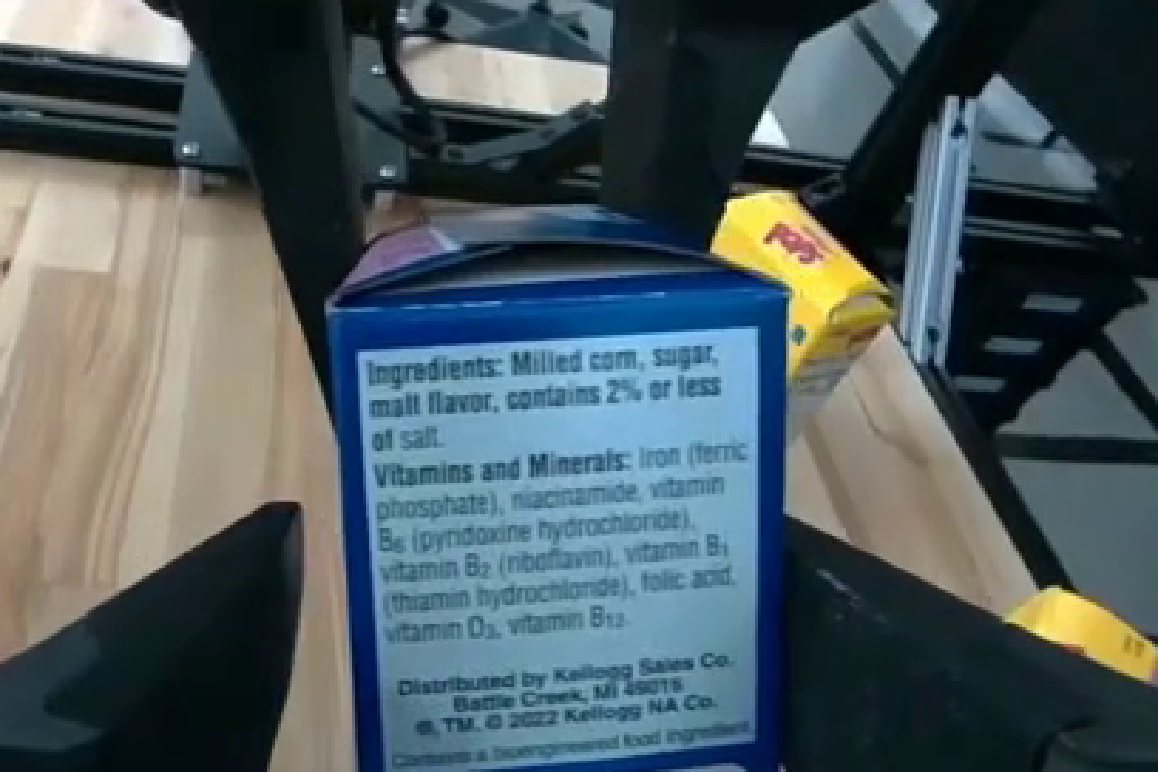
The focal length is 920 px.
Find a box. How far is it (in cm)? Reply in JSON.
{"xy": [560, 347], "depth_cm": 8.2}
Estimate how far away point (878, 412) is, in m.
0.500
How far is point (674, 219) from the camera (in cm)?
11.4
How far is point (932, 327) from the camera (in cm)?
54.2
